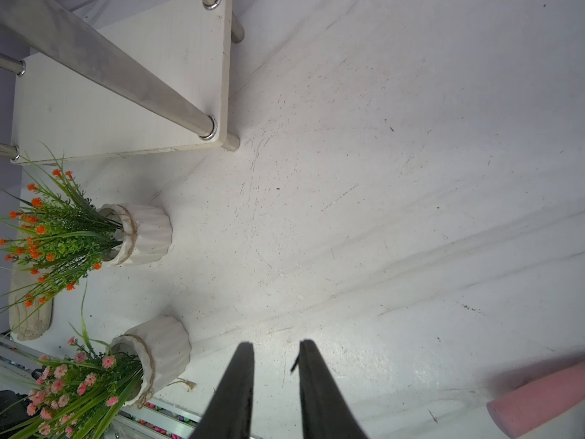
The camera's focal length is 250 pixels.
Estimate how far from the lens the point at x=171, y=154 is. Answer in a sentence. The point at x=171, y=154 lies at roughly 403 millimetres from the camera.
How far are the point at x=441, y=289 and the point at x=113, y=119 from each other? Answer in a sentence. The direct distance between the point at x=441, y=289 and the point at x=113, y=119 works out to 496 millimetres.
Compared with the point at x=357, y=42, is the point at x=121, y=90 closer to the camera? yes
